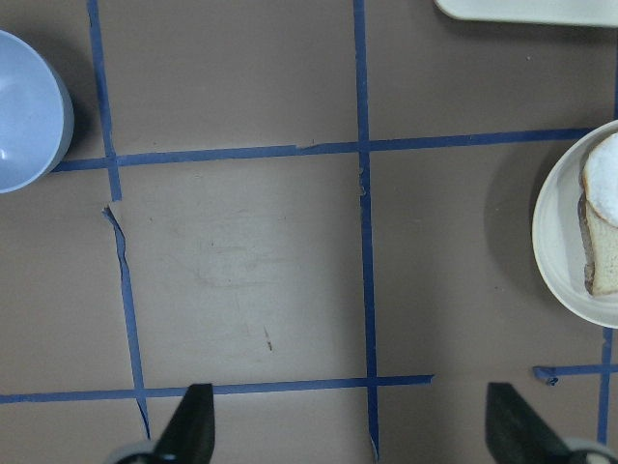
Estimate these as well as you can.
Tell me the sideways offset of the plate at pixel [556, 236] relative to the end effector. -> 22.1 cm to the right
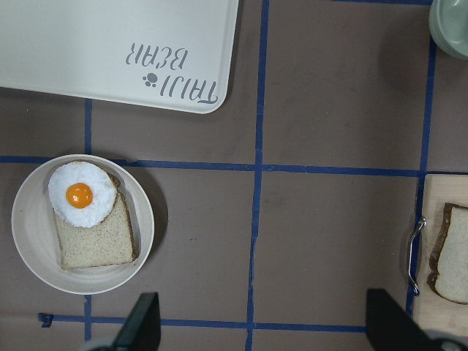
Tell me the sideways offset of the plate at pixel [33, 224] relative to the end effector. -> 30.4 cm to the left
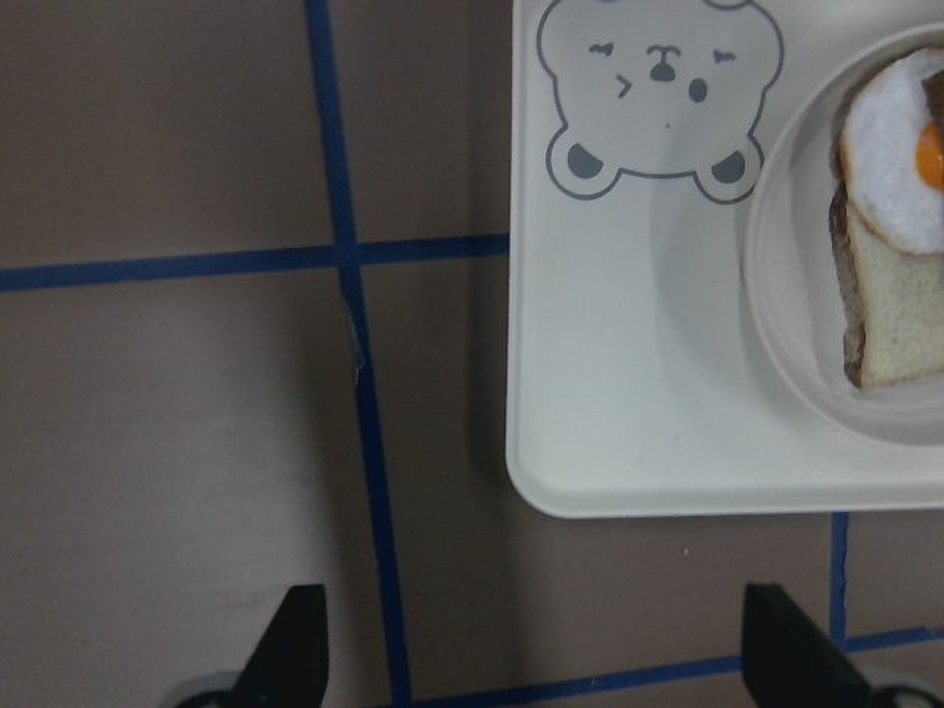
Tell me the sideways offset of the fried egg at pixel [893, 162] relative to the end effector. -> 17.3 cm to the right
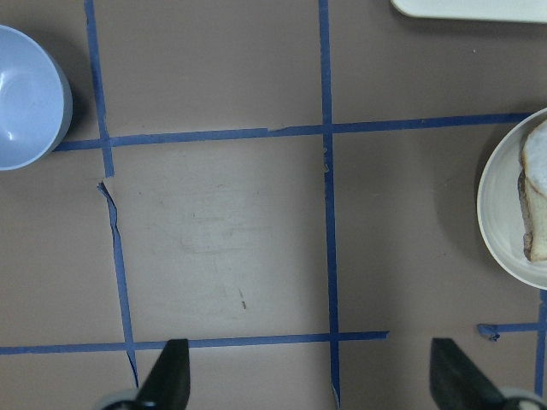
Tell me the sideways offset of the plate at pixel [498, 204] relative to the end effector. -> 22.6 cm to the right
